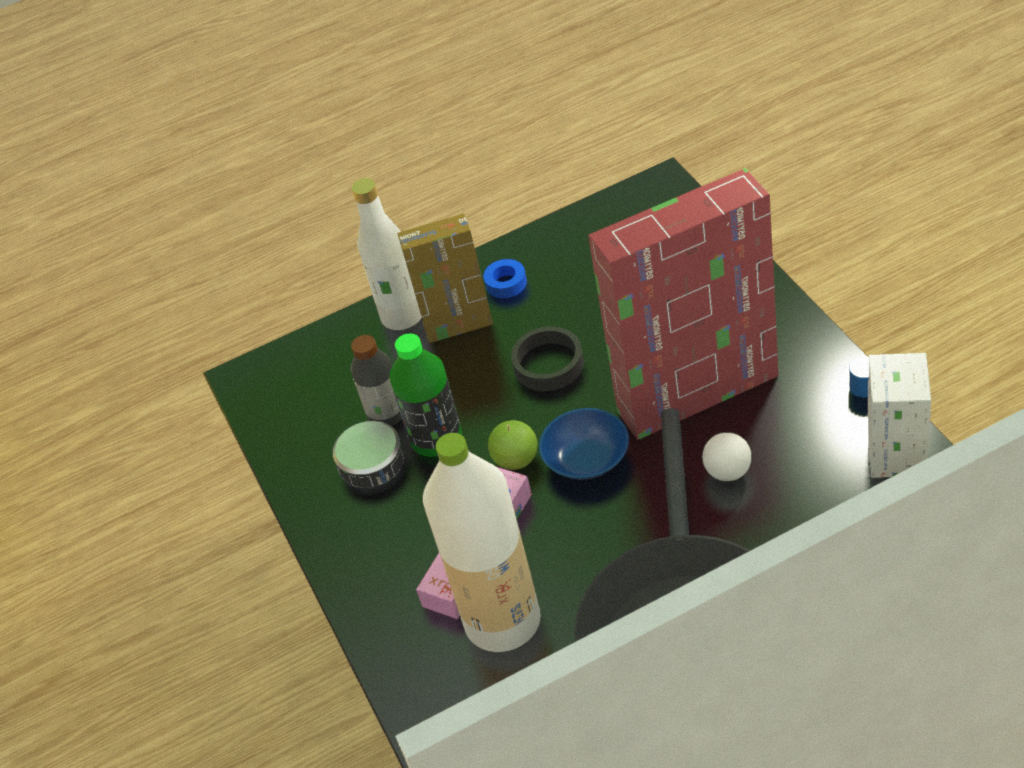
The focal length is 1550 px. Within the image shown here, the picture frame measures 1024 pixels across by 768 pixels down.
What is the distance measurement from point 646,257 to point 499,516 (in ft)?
1.12

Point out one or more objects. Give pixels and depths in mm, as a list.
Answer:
- bottle (422, 395): 1854 mm

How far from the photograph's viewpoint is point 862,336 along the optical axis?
2.78 metres

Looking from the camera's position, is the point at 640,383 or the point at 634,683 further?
the point at 640,383

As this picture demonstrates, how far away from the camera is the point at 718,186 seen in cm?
173.6

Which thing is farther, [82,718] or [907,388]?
[82,718]

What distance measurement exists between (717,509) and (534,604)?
0.834ft

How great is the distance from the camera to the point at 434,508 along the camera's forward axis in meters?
1.57

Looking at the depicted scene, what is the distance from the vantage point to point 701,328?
1815mm

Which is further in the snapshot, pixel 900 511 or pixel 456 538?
pixel 456 538

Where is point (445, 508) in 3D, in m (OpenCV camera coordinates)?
(-0.067, 0.125, 1.558)

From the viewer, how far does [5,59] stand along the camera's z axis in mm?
3841

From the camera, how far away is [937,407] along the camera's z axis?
2649 millimetres

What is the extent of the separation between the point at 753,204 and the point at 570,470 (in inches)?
15.67

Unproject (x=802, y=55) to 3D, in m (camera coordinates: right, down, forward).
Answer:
(0.627, -0.709, 3.349)

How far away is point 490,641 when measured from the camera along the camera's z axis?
1.72 meters

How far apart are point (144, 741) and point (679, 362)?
1.16 m

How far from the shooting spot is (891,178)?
304.7 centimetres
